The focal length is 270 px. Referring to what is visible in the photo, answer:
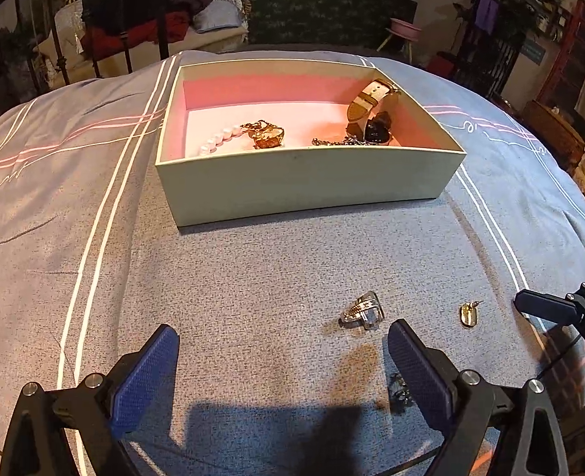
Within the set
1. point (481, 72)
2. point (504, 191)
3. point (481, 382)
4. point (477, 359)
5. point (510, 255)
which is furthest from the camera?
point (481, 72)

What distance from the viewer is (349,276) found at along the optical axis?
142 millimetres

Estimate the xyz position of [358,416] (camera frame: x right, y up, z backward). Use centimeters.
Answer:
(3.0, -7.9, -9.8)

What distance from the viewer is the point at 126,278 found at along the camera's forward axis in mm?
135

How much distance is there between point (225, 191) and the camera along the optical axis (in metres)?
0.138

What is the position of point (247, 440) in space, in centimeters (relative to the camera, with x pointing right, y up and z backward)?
(-1.8, -8.5, -8.7)

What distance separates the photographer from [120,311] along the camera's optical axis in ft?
0.396

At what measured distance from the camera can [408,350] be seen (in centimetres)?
9.0

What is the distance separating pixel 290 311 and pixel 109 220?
0.471 ft

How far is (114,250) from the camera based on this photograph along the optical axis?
0.479ft

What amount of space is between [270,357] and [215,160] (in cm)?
9.5

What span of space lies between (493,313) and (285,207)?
157 mm

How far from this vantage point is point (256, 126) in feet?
0.687

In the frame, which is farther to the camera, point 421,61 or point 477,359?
point 421,61

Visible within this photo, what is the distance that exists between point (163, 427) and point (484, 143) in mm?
421

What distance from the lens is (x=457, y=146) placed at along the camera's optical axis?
0.163 m

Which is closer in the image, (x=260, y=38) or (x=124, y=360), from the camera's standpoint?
(x=124, y=360)

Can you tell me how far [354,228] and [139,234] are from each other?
135mm

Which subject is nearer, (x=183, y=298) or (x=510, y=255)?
(x=183, y=298)

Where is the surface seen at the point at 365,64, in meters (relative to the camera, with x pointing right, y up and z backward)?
(0.120, 0.284, -0.358)

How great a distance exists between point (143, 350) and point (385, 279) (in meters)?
0.124

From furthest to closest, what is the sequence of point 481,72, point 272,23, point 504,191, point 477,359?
point 272,23 > point 481,72 > point 504,191 > point 477,359

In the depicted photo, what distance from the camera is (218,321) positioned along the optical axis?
11.9 centimetres
